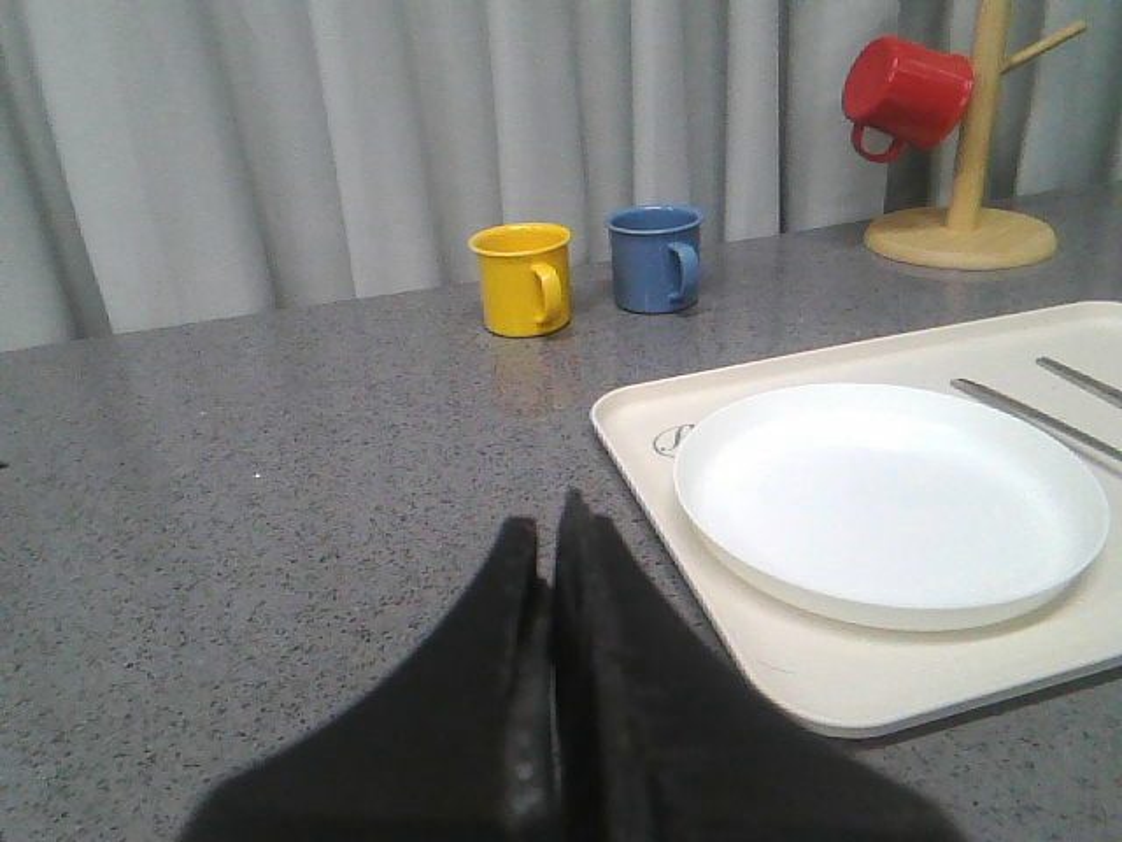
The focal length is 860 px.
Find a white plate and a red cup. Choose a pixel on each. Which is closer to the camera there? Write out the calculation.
White plate: pixel (889, 507), depth ≈ 40.5 cm
Red cup: pixel (908, 88), depth ≈ 65.0 cm
Comparison: 40.5 < 65.0
Closer: white plate
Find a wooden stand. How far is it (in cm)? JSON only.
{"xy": [965, 235], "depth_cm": 73.2}
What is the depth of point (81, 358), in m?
0.67
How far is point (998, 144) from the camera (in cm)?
85.3
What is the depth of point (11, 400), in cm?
61.1
